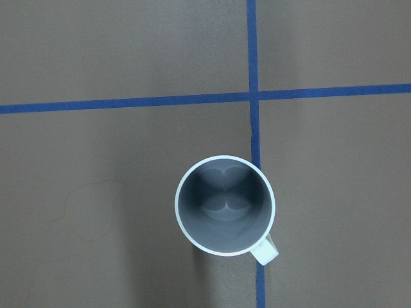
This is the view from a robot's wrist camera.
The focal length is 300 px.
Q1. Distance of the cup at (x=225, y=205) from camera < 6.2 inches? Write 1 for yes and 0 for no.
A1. 0

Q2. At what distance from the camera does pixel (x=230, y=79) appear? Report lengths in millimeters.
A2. Maybe 340 millimeters.

